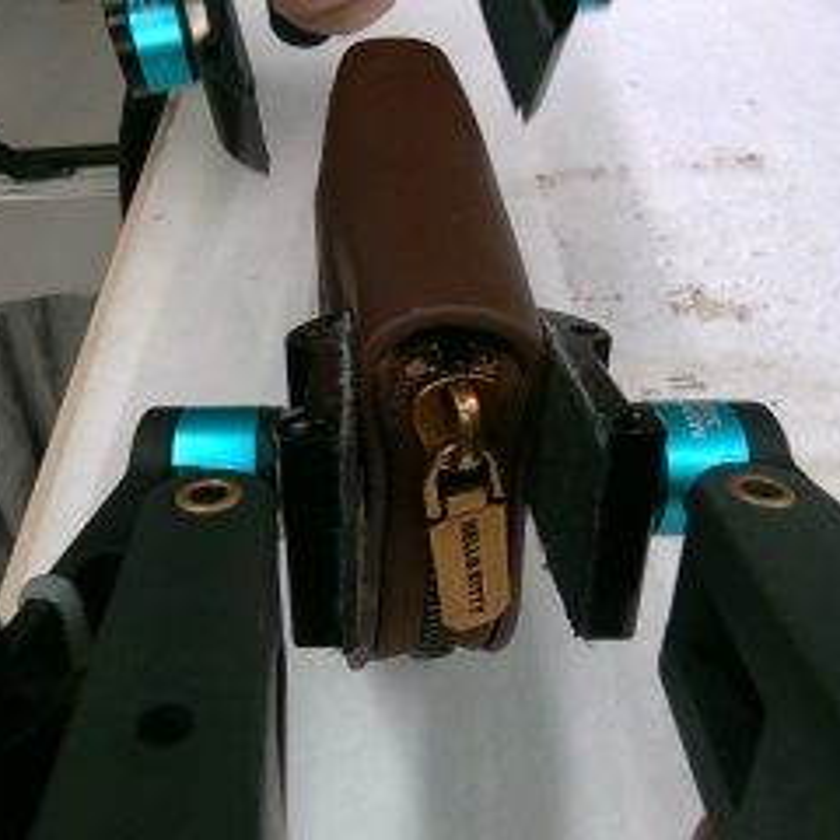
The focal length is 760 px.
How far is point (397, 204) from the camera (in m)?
0.118
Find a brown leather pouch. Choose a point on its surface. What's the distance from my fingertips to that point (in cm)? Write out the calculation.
Where the fingertips would meet: pixel (441, 463), depth ≈ 11.2 cm
Brown leather pouch: pixel (421, 257), depth ≈ 10.4 cm
Forward = object depth - fingertip depth = 10.4 - 11.2 = -0.8 cm
Right of the fingertips ≈ -0.3 cm
Down from the fingertips ≈ -2.9 cm
Distance = √(forward² + right² + down²) = √((-0.8)² + (-0.3)² + (-2.9)²) = 3.0 cm
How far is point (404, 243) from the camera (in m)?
0.107
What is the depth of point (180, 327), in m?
0.228
